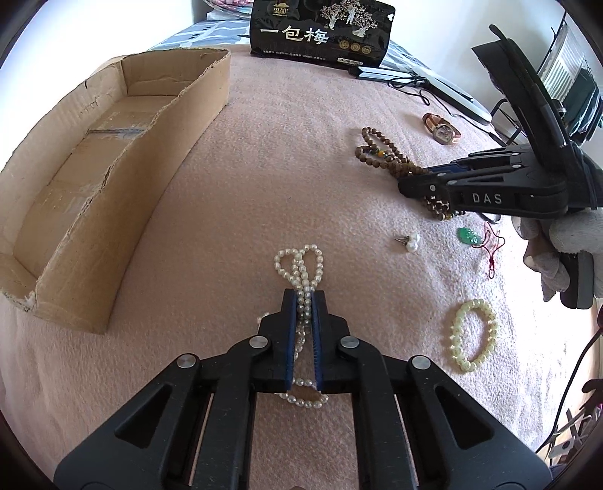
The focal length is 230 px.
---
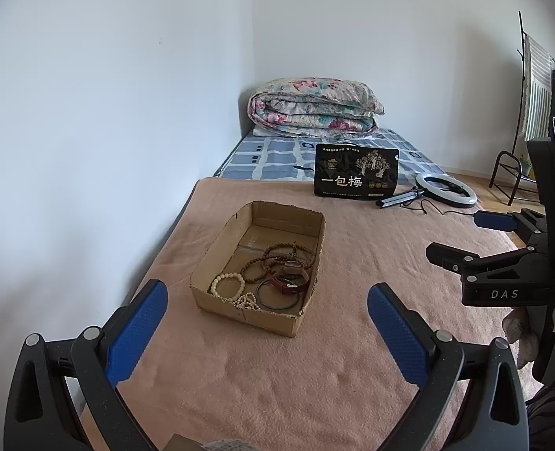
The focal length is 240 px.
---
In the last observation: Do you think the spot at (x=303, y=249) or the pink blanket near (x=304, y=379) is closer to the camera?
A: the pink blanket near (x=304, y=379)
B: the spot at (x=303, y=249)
A
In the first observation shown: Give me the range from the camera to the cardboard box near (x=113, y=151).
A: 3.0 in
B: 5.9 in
B
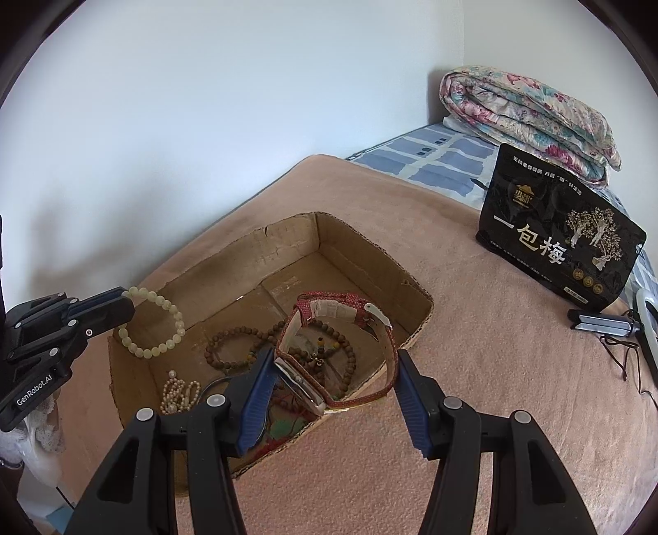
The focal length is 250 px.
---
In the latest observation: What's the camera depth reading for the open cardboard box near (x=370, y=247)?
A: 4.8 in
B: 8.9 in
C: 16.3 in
B
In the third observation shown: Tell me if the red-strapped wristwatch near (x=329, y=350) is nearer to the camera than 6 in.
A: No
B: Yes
A
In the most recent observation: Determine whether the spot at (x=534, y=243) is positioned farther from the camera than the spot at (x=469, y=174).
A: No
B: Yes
A
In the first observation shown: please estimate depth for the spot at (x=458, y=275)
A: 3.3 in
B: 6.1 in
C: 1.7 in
B
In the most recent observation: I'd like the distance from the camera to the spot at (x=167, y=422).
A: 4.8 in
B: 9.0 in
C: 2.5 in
C
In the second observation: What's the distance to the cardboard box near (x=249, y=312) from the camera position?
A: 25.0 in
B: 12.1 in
B
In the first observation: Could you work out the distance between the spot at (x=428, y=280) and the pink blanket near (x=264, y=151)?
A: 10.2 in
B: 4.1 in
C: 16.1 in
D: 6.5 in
D
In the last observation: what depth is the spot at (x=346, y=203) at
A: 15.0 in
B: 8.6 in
A
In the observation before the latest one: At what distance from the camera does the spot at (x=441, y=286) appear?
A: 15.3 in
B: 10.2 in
A
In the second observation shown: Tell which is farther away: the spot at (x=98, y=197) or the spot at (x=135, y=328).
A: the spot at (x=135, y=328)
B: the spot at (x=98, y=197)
B
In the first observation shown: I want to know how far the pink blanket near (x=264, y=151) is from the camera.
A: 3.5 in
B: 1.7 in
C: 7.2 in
C
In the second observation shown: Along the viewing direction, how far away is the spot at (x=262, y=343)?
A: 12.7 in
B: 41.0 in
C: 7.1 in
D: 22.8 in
A
